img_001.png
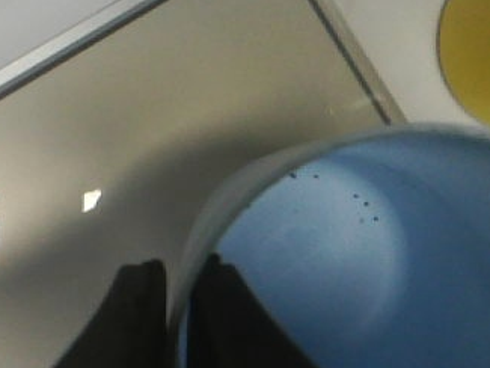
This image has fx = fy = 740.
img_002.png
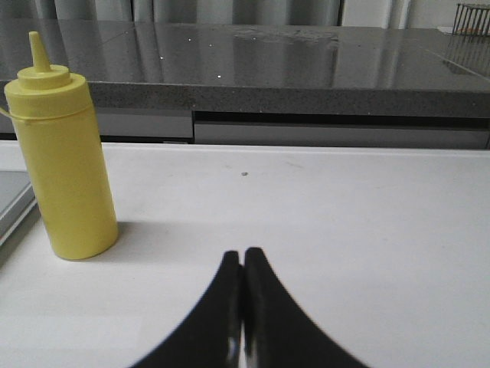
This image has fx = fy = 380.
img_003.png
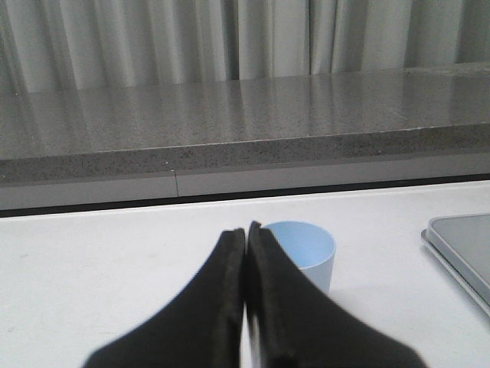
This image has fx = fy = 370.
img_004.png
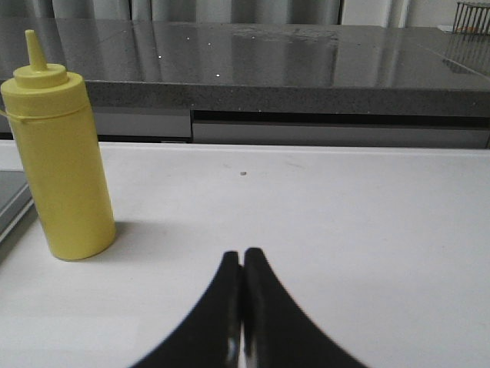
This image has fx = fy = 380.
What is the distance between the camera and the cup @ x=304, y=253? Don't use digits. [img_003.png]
Thirty-six centimetres.
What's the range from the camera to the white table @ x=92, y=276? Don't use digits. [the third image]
Forty-three centimetres.
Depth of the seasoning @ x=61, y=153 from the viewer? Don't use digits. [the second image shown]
Thirty centimetres.
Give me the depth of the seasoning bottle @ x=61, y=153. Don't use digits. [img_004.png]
Thirty centimetres.
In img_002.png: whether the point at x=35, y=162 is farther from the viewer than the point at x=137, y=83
No.
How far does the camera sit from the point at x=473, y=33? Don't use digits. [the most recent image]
Ninety-six centimetres.
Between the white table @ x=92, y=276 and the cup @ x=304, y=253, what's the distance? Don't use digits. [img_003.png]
Twenty-five centimetres.
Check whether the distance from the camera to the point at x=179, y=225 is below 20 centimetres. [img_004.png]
No.
